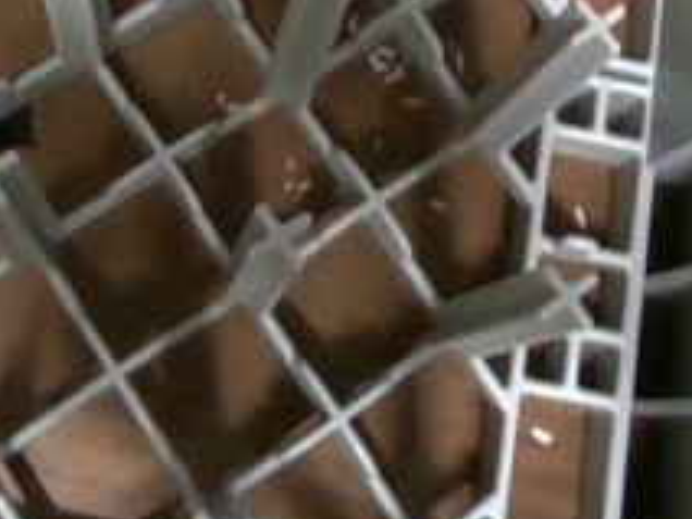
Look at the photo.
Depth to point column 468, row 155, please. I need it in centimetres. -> Roughly 28.7 cm.
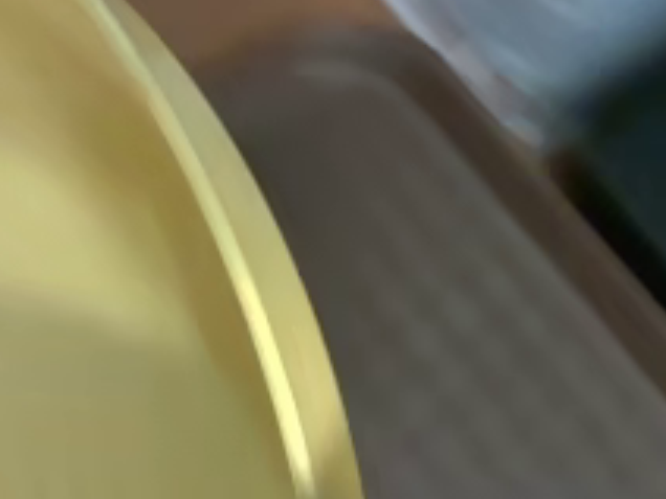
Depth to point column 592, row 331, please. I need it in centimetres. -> Roughly 36.6 cm.
